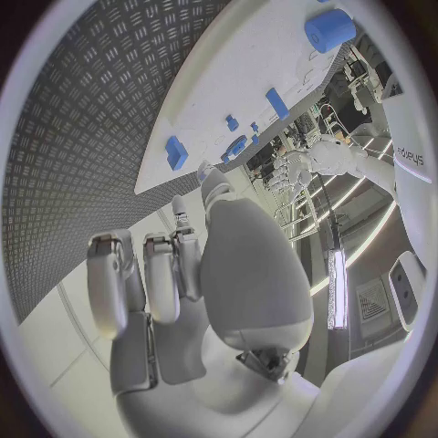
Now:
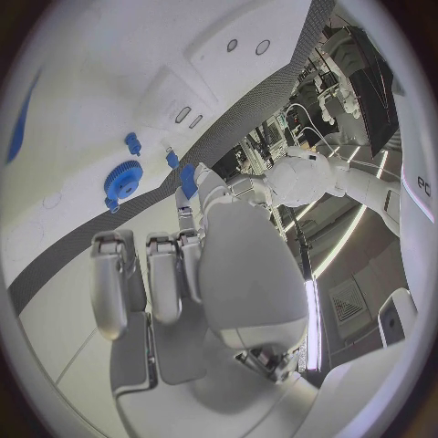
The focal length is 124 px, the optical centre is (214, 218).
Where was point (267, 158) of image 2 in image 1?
[304, 145]
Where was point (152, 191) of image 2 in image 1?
[230, 160]
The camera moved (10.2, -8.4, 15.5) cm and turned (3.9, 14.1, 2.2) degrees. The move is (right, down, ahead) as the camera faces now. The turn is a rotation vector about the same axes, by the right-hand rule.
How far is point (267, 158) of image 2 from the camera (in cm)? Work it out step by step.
Match in image 1: (304, 145)
Lens distortion: too large to triangulate
Estimated depth: about 66.8 cm
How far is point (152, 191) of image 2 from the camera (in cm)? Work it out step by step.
Match in image 1: (230, 160)
Lens distortion: too large to triangulate
Estimated depth: about 29.2 cm
